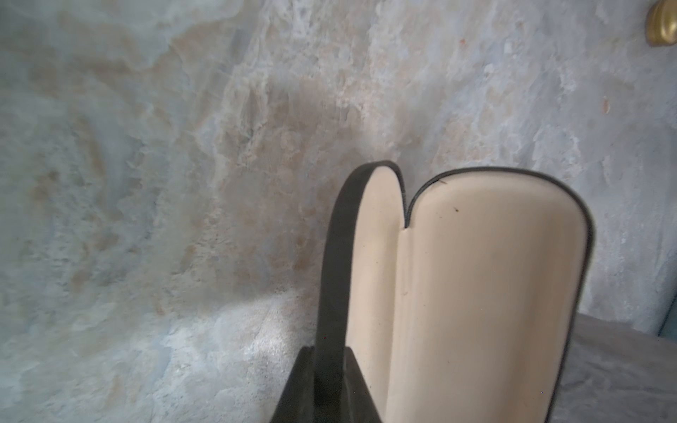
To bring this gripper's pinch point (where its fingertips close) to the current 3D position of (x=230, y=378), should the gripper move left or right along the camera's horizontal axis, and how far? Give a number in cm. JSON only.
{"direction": "left", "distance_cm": 4.7}

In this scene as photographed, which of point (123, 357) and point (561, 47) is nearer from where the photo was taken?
point (123, 357)

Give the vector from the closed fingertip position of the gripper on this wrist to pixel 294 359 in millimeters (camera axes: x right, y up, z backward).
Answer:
(-17, -15, -25)

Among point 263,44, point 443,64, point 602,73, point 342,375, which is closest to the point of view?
point 342,375

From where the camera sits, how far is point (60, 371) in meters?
0.09

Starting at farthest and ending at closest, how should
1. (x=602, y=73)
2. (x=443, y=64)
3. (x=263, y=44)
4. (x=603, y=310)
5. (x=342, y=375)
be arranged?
1. (x=603, y=310)
2. (x=602, y=73)
3. (x=443, y=64)
4. (x=263, y=44)
5. (x=342, y=375)

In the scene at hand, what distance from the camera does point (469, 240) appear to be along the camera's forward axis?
0.12m

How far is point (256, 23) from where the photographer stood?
0.09 m

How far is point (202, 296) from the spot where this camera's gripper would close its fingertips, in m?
0.06

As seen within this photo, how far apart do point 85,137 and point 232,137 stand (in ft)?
0.16

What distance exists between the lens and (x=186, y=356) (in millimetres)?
106

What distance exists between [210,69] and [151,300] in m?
0.09

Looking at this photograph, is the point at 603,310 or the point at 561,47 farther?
the point at 603,310

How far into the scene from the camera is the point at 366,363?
12.1 cm

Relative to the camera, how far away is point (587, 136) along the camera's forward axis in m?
0.15

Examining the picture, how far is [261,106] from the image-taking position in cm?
9.6

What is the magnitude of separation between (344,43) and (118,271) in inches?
4.98

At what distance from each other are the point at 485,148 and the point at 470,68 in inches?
1.51

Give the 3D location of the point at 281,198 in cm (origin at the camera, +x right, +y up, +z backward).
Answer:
(-2.1, 1.0, -10.5)

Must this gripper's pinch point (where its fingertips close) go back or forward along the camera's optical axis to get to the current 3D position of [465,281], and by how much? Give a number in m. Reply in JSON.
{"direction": "forward", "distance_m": 0.025}

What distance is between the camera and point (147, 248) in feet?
0.31

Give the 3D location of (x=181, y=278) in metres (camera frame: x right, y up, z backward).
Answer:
(-0.062, -0.022, -0.099)

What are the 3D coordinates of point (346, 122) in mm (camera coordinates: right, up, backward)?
(8, 42, -107)

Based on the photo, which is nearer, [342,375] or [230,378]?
[342,375]

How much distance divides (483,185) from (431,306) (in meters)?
0.06

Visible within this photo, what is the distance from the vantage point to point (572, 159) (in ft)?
0.49

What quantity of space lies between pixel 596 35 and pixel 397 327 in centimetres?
19.2
